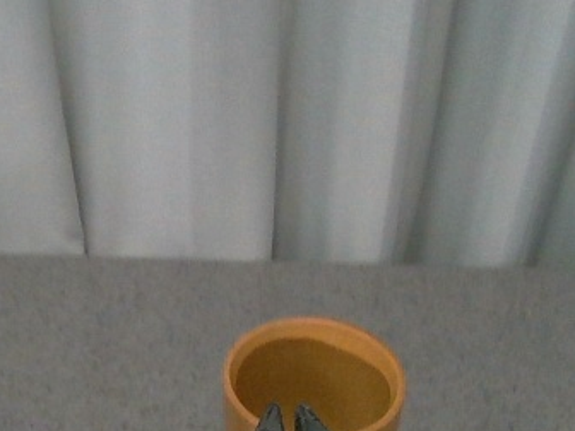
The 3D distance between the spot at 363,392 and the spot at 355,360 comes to 1.6 centimetres.
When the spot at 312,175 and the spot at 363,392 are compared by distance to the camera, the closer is the spot at 363,392.
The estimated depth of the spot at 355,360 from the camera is 33.7 centimetres.
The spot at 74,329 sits 51.8 centimetres from the camera.
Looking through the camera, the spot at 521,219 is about 62.8 centimetres away.
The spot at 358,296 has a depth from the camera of 58.1 centimetres.
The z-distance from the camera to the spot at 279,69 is 55.7 centimetres.
